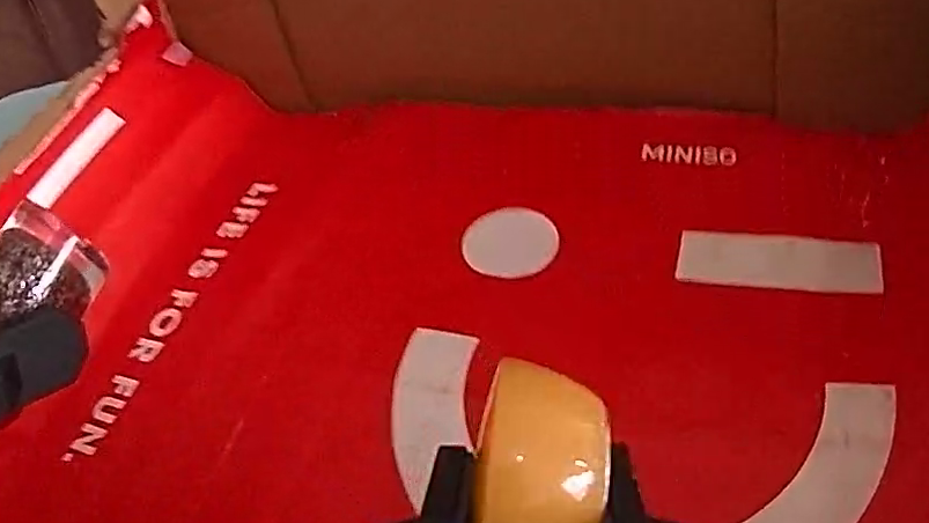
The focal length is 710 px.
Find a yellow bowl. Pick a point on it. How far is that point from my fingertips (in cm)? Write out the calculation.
Where the fingertips would meet: at (534, 483), depth ≈ 12.9 cm
Yellow bowl: at (542, 469), depth ≈ 9.8 cm
Ahead = object depth - fingertip depth = 9.8 - 12.9 = -3.1 cm
Right of the fingertips ≈ 0.1 cm
Down from the fingertips ≈ -1.1 cm
Straight-line distance = √(ahead² + right² + down²) = √((-3.1)² + 0.1² + (-1.1)²) = 3.3 cm
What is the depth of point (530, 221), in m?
0.243
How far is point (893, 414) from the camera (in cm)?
16.6
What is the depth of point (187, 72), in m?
0.309
